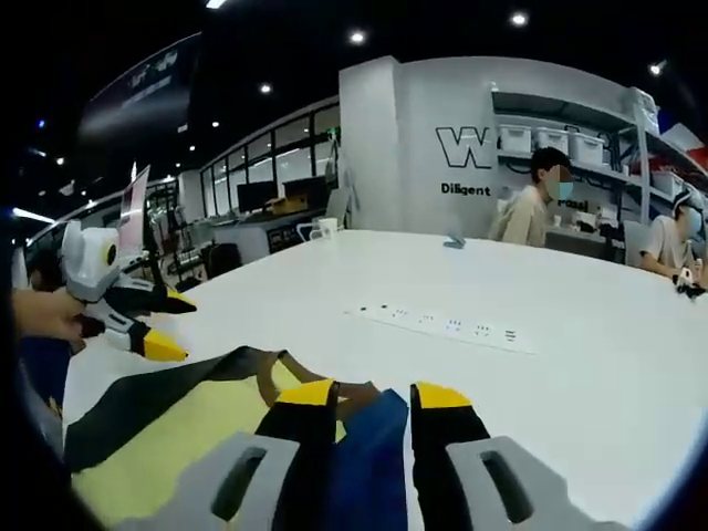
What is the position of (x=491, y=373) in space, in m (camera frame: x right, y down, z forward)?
(0.142, 0.110, 0.221)

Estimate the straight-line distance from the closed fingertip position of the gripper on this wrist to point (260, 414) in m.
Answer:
0.151

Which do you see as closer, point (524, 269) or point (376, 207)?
point (524, 269)

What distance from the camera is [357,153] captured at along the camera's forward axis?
235.6cm

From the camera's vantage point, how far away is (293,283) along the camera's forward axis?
0.503 m

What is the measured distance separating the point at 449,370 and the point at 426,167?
2532 millimetres

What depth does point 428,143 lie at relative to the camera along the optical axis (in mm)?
2210

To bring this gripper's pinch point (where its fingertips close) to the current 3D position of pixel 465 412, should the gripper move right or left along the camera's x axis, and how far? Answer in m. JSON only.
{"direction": "right", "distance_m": 0.026}

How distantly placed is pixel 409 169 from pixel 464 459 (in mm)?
2731

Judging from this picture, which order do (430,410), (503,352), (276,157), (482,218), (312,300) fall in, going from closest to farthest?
(430,410) < (503,352) < (312,300) < (482,218) < (276,157)

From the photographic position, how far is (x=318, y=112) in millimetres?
3134

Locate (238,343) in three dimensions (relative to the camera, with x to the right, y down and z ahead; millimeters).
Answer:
(-190, 100, 302)

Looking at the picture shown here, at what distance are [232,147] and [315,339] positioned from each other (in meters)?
5.868

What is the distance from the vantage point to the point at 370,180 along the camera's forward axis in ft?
7.890

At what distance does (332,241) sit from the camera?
860 mm

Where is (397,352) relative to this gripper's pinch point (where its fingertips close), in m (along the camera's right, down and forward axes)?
(0.028, 0.039, 0.150)

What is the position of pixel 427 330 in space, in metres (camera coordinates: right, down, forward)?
(0.086, 0.075, 0.314)

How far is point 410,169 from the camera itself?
241.9 cm

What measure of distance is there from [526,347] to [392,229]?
2.329 meters

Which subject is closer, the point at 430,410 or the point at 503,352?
the point at 430,410

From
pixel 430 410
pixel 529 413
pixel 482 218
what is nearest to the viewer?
pixel 430 410

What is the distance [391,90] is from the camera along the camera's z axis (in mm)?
1920

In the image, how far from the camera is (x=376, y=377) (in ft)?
0.788

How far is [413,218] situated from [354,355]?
2.521 meters

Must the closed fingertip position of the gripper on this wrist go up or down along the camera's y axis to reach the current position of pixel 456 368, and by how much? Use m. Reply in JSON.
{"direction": "down", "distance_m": 0.050}

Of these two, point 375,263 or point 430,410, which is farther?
point 375,263

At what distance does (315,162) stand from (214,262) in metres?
2.350
